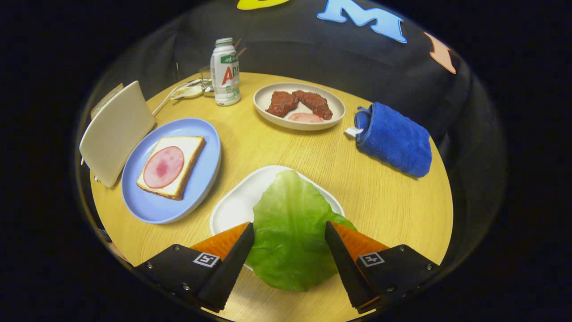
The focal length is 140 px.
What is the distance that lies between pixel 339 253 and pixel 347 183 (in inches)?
4.76

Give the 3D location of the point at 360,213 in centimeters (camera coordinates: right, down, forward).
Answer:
(9.4, 7.7, 16.5)

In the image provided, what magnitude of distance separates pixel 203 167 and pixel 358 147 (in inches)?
9.92

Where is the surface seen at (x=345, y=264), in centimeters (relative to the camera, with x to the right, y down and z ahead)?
(4.1, 8.5, 7.2)

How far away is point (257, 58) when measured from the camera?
432mm

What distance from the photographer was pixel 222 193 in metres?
0.172

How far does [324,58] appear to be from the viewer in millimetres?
374

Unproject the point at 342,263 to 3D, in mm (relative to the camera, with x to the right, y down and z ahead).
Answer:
(40, 88, 78)

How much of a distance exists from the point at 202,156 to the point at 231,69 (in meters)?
0.210

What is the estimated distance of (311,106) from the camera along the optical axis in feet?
0.893

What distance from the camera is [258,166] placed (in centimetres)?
20.1

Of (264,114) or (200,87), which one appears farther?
(200,87)

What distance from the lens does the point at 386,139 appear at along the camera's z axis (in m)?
0.197

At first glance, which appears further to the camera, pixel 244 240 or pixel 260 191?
pixel 260 191

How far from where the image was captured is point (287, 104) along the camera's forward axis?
25.5 centimetres

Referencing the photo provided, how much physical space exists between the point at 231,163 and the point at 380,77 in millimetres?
573

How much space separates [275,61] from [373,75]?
389 mm

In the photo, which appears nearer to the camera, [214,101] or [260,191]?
[260,191]

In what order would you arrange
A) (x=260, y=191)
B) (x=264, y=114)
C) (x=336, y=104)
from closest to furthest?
(x=260, y=191), (x=264, y=114), (x=336, y=104)

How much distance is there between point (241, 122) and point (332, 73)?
0.423 metres

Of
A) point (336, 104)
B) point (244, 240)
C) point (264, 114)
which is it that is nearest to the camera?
point (244, 240)

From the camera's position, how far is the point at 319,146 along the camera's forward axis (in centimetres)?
22.5

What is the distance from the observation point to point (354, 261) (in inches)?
2.55
